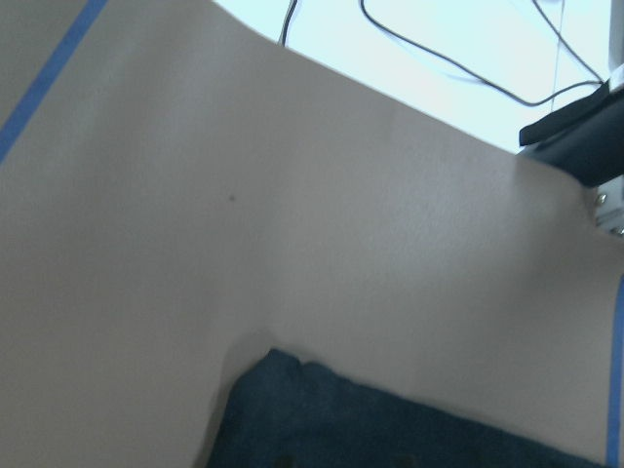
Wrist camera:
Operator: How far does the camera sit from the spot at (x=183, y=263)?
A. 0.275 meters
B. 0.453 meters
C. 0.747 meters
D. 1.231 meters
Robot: A
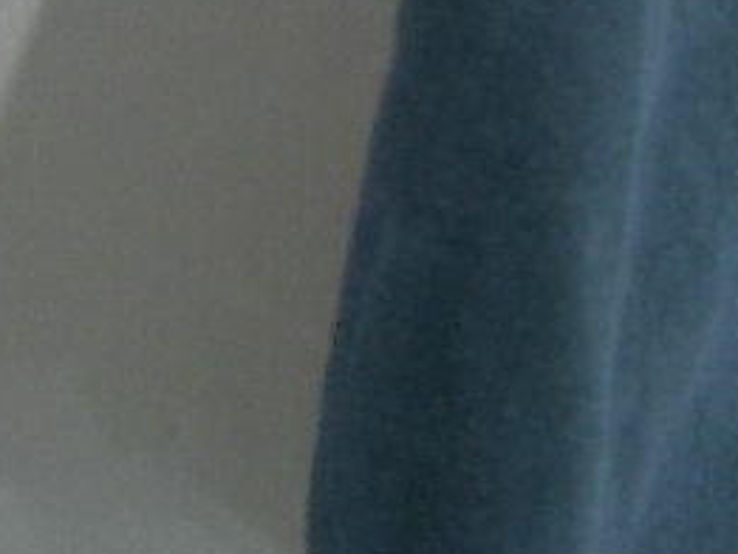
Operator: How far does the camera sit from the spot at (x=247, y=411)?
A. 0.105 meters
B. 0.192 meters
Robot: B
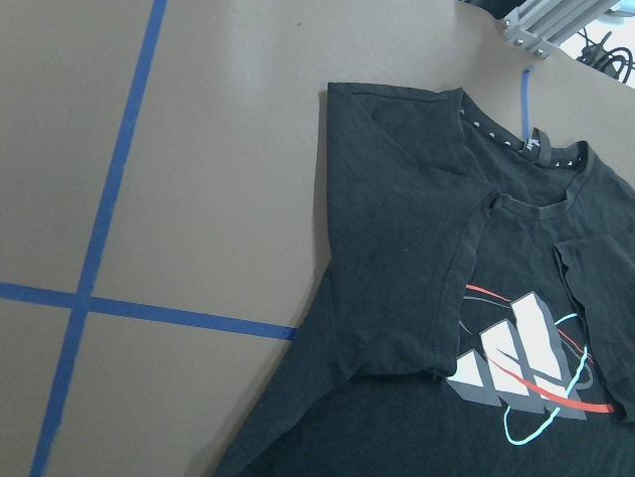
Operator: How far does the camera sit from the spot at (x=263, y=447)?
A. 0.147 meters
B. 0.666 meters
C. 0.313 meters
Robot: C
